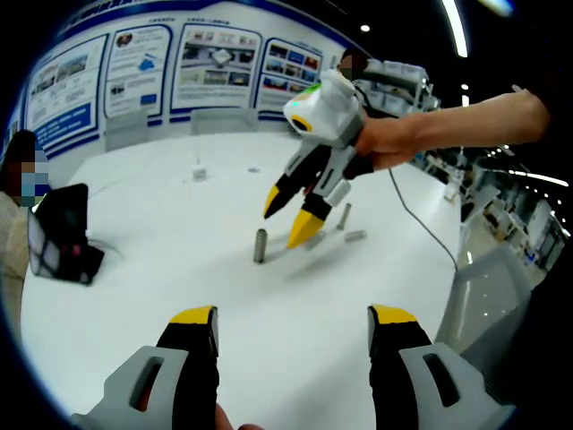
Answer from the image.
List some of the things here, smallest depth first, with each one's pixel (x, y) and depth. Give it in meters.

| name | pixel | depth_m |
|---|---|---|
| metal cylinder | [260, 239] | 0.245 |
| metal cylinder | [358, 235] | 0.362 |
| white chair | [215, 120] | 0.907 |
| blue white poster | [288, 69] | 1.900 |
| small white box | [393, 104] | 1.901 |
| small white box | [376, 98] | 2.057 |

